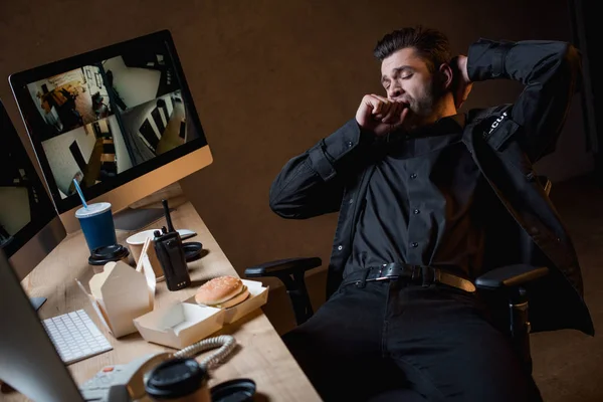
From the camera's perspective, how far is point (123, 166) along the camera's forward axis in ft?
7.67

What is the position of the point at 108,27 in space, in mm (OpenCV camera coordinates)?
(-872, -782, 3119)

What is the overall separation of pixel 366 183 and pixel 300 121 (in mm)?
1465

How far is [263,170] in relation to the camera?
3594 millimetres

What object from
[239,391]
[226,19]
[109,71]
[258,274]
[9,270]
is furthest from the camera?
[226,19]

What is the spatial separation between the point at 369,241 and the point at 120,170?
34.3 inches

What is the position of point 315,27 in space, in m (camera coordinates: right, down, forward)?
(0.07, -0.88, 3.52)

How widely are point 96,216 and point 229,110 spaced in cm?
147

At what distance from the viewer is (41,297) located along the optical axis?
1971 millimetres

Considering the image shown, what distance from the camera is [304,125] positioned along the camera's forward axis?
11.9ft

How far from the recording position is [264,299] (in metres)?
1.62

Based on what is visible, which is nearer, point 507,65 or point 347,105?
point 507,65

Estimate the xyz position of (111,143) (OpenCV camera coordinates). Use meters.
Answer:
(-0.63, -0.19, 2.30)

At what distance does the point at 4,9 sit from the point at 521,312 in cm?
243

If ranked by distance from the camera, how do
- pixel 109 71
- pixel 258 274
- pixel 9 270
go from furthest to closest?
pixel 109 71 > pixel 258 274 > pixel 9 270

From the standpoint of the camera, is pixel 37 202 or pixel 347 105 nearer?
pixel 37 202

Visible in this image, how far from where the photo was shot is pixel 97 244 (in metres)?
2.12

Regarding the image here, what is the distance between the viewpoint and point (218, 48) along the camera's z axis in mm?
3352

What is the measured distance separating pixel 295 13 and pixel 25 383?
8.84 ft

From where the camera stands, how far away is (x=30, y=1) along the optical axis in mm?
2971

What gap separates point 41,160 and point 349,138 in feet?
3.11

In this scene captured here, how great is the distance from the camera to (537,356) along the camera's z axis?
274 centimetres

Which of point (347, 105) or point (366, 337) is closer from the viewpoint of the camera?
point (366, 337)
